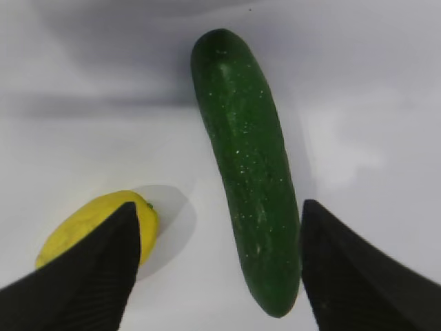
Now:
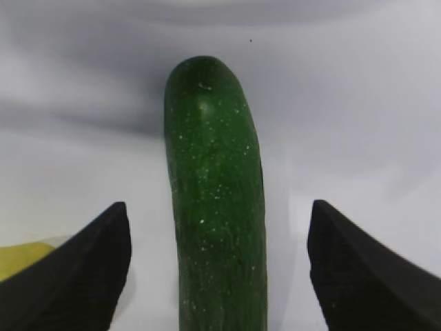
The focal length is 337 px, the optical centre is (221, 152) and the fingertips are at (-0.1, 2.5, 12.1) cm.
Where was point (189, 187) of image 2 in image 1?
[223, 128]
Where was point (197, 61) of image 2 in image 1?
[211, 35]
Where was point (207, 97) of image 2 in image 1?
[224, 59]
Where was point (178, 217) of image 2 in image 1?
[219, 155]
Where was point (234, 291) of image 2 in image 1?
[270, 197]
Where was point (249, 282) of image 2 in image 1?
[280, 189]
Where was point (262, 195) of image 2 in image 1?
[279, 126]
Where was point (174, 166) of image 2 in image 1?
[209, 117]
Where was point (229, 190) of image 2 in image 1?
[253, 125]
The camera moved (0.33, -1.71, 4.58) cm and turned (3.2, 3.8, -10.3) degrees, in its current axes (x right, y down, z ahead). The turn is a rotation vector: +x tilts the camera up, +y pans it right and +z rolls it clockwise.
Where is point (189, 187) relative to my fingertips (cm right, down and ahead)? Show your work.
In image 1: (223, 128)
Lens distortion: small
Without the rotation = (223, 128) rotated by (-3.2, -3.8, 10.3) degrees = (203, 145)
Parallax in y = 145 - 187 = -42 px
Pixels from centre = 145 - 152 = -7 px
Depth = (focal length · move down - pixels from centre · move ahead) / parallax = (337 · (-1.71) - (-7) · 4.58) / (-42) = (-576.27 - (-32.06)) / (-42) = -544.21 / (-42) = 13.0 cm
Right of the camera = (x - centre x) · depth / focal length = (189 - 221) · 13.0 / 337 = -1.2 cm
Down from the camera = (y - centre y) · depth / focal length = (187 - 152) · 13.0 / 337 = 1.4 cm
From the fingertips = (right, down, depth) - fingertips = (-1.2, 1.4, 13.0) - (-0.1, 2.5, 12.1) = (-1.1, -1.1, 0.9) cm
Between the fingers? maybe
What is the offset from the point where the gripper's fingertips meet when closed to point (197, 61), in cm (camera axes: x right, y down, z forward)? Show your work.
In image 1: (211, 35)
Lens distortion: small
Without the rotation = (211, 35) rotated by (-3.2, -3.8, 10.3) degrees = (208, 54)
Parallax in x = 208 - 197 = 11 px
Pixels from centre = 208 - 221 = -13 px
Depth = (focal length · move right - pixels from centre · move ahead) / parallax = (337 · 0.33 - (-13) · 4.58) / 11 = (111.21 - (-59.54)) / 11 = 170.75 / 11 = 15.5 cm
Right of the camera = (x - centre x) · depth / focal length = (197 - 221) · 15.5 / 337 = -1.1 cm
Down from the camera = (y - centre y) · depth / focal length = (61 - 152) · 15.5 / 337 = -4.2 cm
From the fingertips = (right, down, depth) - fingertips = (-1.1, -4.2, 15.5) - (-0.1, 2.5, 12.1) = (-1.0, -6.7, 3.4) cm
Between the fingers? no
